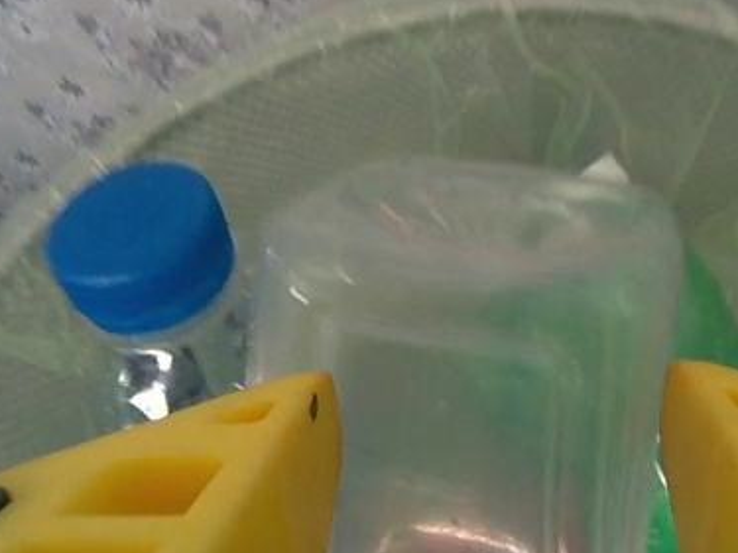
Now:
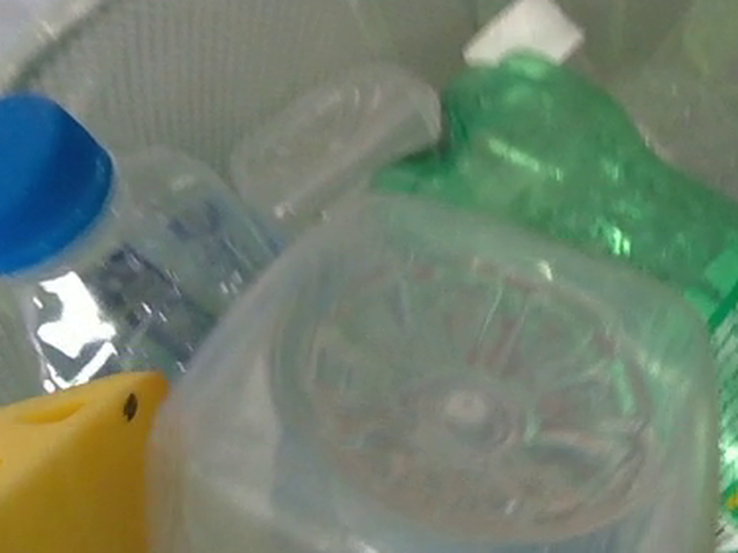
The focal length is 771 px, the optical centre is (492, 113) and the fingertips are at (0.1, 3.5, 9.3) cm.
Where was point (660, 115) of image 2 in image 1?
[696, 285]
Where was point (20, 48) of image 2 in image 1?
[149, 121]
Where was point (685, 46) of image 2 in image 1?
[735, 228]
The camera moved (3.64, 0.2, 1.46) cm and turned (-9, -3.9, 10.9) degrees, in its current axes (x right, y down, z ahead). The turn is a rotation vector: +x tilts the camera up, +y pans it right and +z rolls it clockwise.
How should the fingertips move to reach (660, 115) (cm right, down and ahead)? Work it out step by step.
Match in image 1: (696, 285)
Lens distortion: small
Without the rotation = (696, 285) rotated by (9, 3.9, -10.9) degrees = (766, 118)
Parallax in x = 766 - 660 = 106 px
Pixels from centre = 766 - 492 = 274 px
Depth = (focal length * move right - pixels from centre * move ahead) / parallax = (771 * 3.64 - 274 * 1.46) / 106 = (2806.44 - 400.04) / 106 = 2406.4 / 106 = 22.7 cm
Right of the camera = (x - centre x) * depth / focal length = (660 - 492) * 22.7 / 771 = 4.9 cm
Down from the camera = (y - centre y) * depth / focal length = (115 - 113) * 22.7 / 771 = 0.1 cm
Offset = (right, down, depth) - fingertips = (4.9, 0.1, 22.7) - (0.1, 3.5, 9.3) = (4.8, -3.4, 13.4) cm
Between the fingers? no
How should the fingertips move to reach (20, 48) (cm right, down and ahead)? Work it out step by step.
Match in image 1: (149, 121)
Lens distortion: small
Without the rotation = (149, 121) rotated by (9, 3.9, -10.9) degrees = (205, 60)
Parallax in x = 205 - 20 = 185 px
Pixels from centre = 205 - 492 = -287 px
Depth = (focal length * move right - pixels from centre * move ahead) / parallax = (771 * 3.64 - (-287) * 1.46) / 185 = (2806.44 - (-419.02)) / 185 = 3225.46 / 185 = 17.4 cm
Right of the camera = (x - centre x) * depth / focal length = (20 - 492) * 17.4 / 771 = -10.7 cm
Down from the camera = (y - centre y) * depth / focal length = (48 - 113) * 17.4 / 771 = -1.5 cm
Offset = (right, down, depth) - fingertips = (-10.7, -1.5, 17.4) - (0.1, 3.5, 9.3) = (-10.8, -5.0, 8.1) cm
Between the fingers? no
